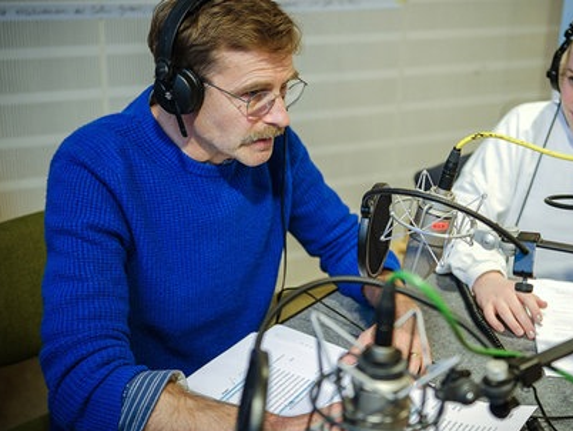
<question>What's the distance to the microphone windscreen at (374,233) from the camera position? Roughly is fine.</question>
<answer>approx. 1.6 metres</answer>
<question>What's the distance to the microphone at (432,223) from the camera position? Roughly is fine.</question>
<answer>approx. 1.5 metres</answer>
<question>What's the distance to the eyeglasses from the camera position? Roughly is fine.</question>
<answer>approx. 1.8 metres</answer>
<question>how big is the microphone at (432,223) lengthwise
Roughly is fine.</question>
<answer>approx. 0.2 metres</answer>
